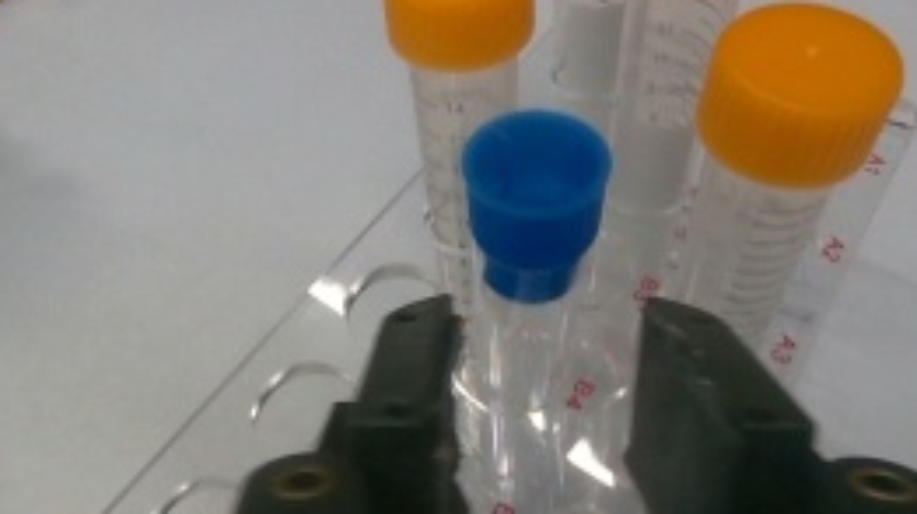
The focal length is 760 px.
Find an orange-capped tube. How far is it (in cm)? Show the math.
Pixel: (803, 82)
Opposite edges: (692, 301), (838, 10)
Size in pixels = √((838 − 692)² + (301 − 10)²) = 326 px
Actual size ≈ 3.7 cm
Distance from the camera = focal length × actual size ÷ size in pixels = 760 × 3.7 ÷ 326 = 8.6 cm
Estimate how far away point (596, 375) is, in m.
0.11
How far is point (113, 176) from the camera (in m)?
0.26
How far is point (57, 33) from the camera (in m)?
0.31
